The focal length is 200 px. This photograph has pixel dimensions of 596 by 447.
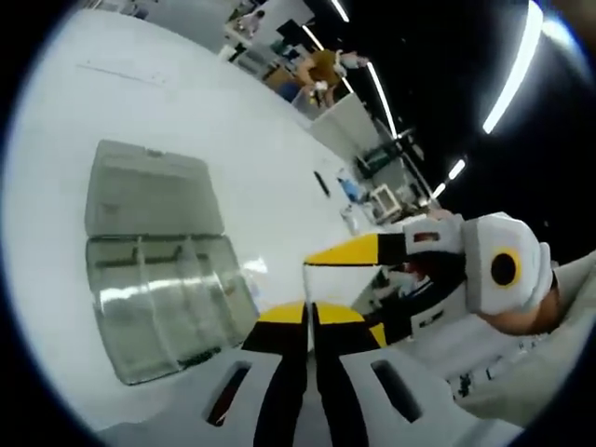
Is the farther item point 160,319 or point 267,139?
point 267,139

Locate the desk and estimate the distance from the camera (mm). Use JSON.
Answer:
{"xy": [242, 140], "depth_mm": 451}

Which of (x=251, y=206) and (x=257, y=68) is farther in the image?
(x=257, y=68)

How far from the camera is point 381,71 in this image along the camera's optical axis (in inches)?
143.30

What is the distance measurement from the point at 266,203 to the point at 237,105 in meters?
0.39

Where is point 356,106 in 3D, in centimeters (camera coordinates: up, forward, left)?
(68.2, 105.7, -30.7)

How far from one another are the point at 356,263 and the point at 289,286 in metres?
0.23

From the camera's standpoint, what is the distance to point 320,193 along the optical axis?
0.69 metres

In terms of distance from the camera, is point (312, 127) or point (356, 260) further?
point (312, 127)

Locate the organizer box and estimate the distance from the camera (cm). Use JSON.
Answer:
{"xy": [158, 279], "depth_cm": 15.8}

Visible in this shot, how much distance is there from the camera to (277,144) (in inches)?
24.29

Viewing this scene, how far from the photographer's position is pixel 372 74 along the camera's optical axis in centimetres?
352.1

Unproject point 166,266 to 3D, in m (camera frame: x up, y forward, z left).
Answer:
(-0.054, 0.173, 0.153)

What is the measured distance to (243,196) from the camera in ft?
1.14

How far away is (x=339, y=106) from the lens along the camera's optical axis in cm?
99.8

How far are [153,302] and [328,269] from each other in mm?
376

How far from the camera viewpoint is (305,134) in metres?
1.04

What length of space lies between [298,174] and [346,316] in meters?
0.56

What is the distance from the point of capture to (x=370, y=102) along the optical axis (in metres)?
4.16
